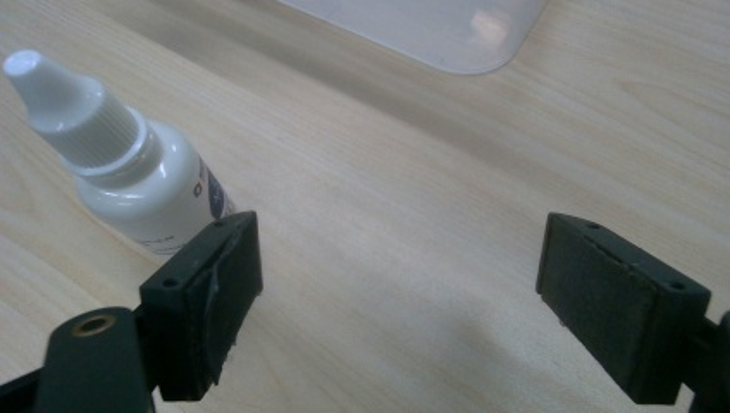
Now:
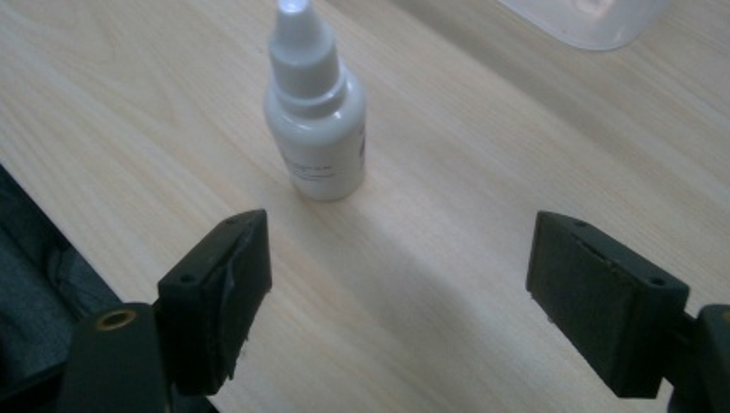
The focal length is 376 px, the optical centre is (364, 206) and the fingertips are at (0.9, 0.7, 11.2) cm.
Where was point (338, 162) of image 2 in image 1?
[180, 229]
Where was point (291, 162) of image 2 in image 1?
[134, 239]
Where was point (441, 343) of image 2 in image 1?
out of view
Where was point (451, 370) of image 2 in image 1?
out of view
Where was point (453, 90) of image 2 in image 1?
[336, 132]
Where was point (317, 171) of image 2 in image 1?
[160, 243]
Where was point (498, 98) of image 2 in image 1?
[383, 134]
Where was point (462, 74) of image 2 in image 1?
[344, 116]
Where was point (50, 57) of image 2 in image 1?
out of view
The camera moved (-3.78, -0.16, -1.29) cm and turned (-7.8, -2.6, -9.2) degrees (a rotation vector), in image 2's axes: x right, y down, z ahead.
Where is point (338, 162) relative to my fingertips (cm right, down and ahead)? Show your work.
Match in image 1: (180, 229)
Lens distortion: small
Corrected for the turn = (180, 229) rotated by (7.8, 2.6, 9.2) degrees = (202, 150)
Shift in x = 202 - 338 = -136 px
Pixels from centre = 202 - 364 = -162 px
Depth = (focal length · move right - pixels from centre · move ahead) / shift = (376 · (-3.78) - (-162) · (-1.29)) / (-136) = (-1421.28 - 208.98) / (-136) = -1630.26 / (-136) = 12.0 cm
Right of the camera = (x - centre x) · depth / focal length = (338 - 364) · 12.0 / 376 = -0.8 cm
Down from the camera = (y - centre y) · depth / focal length = (162 - 206) · 12.0 / 376 = -1.4 cm
Offset = (right, down, depth) - fingertips = (-0.8, -1.4, 12.0) - (0.9, 0.7, 11.2) = (-1.7, -2.1, 0.8) cm
Between the fingers? maybe
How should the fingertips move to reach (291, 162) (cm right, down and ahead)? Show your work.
Match in image 1: (134, 239)
Lens distortion: small
Corrected for the turn = (134, 239) rotated by (7.8, 2.6, 9.2) degrees = (158, 153)
Shift in x = 158 - 291 = -133 px
Pixels from centre = 158 - 364 = -206 px
Depth = (focal length · move right - pixels from centre · move ahead) / shift = (376 · (-3.78) - (-206) · (-1.29)) / (-133) = (-1421.28 - 265.74) / (-133) = -1687.02 / (-133) = 12.7 cm
Right of the camera = (x - centre x) · depth / focal length = (291 - 364) · 12.7 / 376 = -2.5 cm
Down from the camera = (y - centre y) · depth / focal length = (162 - 206) · 12.7 / 376 = -1.5 cm
Offset = (right, down, depth) - fingertips = (-2.5, -1.5, 12.7) - (0.9, 0.7, 11.2) = (-3.4, -2.2, 1.5) cm
Between the fingers? no
